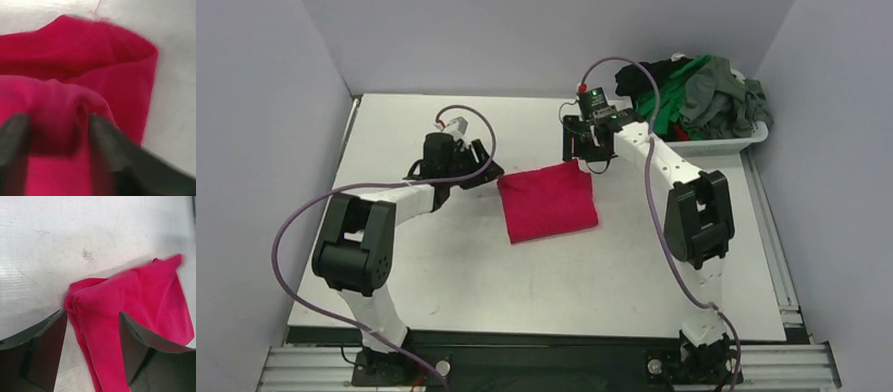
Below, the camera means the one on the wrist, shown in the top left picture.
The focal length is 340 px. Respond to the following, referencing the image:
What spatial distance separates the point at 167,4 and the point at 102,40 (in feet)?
0.16

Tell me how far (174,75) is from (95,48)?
5.7 cm

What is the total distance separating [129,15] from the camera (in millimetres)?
222

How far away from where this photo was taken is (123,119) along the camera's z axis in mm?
222

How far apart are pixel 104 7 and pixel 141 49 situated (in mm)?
37

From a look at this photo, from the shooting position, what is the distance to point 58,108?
14.6 cm

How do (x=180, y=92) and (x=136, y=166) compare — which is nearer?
(x=136, y=166)

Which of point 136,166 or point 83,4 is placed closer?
point 136,166

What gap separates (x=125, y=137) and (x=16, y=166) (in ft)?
0.12

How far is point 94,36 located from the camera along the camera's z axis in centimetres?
22.0

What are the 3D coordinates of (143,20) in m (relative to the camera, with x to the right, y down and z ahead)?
(0.030, -0.051, 0.222)

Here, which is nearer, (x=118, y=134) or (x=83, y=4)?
(x=118, y=134)

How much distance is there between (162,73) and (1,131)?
0.14m

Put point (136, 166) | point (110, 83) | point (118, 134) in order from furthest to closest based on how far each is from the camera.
1. point (110, 83)
2. point (118, 134)
3. point (136, 166)

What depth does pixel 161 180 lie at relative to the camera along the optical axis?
0.251 feet

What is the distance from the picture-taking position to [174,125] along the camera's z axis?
9.59 inches

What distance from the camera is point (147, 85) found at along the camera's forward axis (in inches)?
8.73

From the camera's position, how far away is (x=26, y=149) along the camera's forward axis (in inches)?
5.40

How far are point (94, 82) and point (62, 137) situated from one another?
7.7 cm

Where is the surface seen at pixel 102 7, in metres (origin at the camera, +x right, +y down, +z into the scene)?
(0.003, -0.061, 0.222)

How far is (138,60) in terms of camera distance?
222 mm

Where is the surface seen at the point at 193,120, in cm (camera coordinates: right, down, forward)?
(6.5, 1.5, 24.1)

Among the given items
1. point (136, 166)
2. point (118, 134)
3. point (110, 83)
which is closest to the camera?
point (136, 166)
